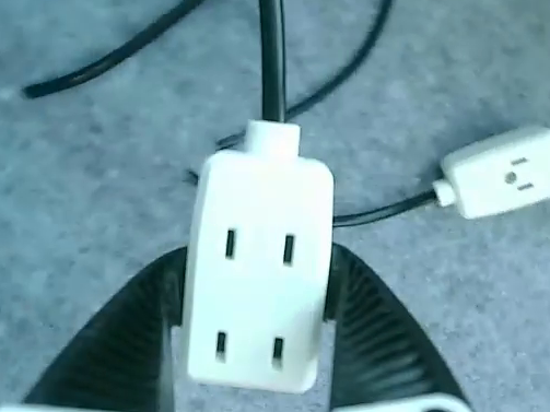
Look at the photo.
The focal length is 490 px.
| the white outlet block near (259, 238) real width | 3.3 centimetres |
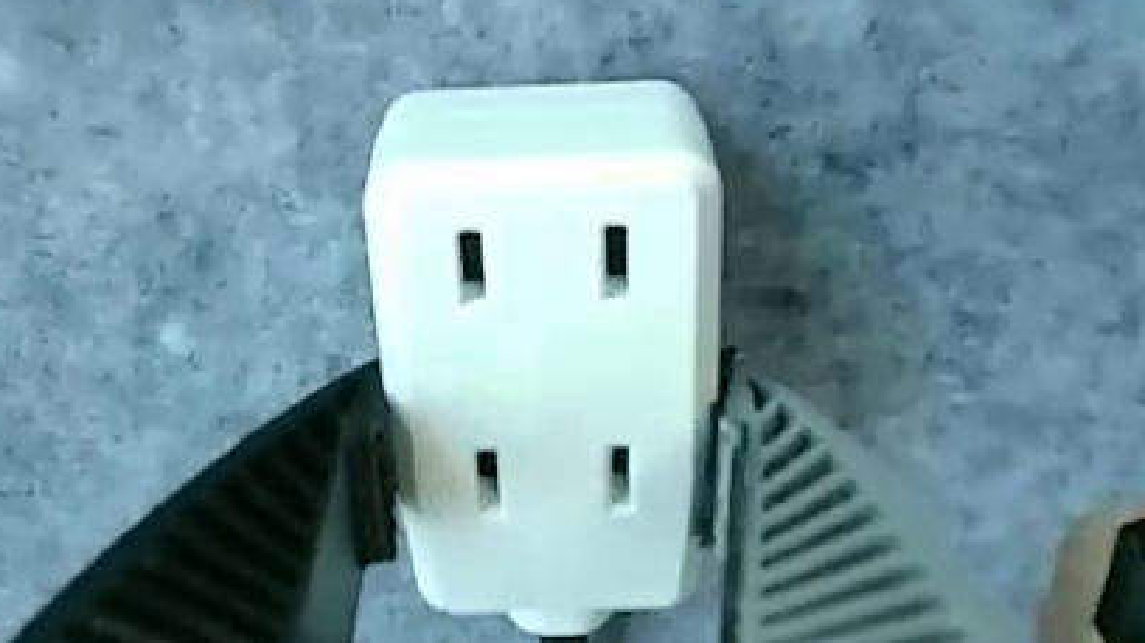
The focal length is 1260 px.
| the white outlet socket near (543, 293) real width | 2.9 centimetres |
